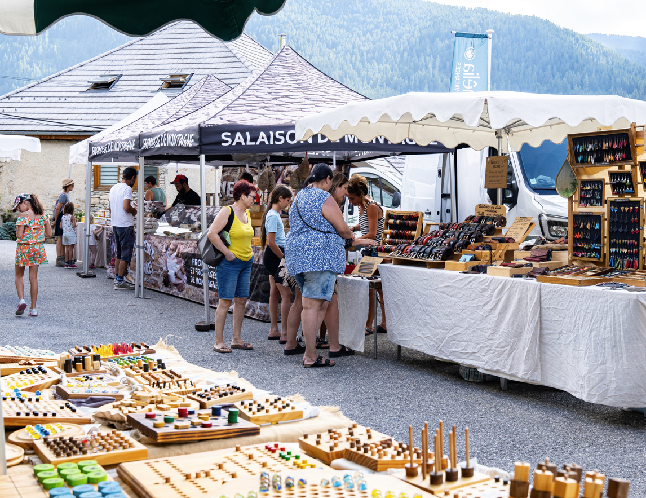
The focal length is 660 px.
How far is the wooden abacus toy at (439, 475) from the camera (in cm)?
189.8
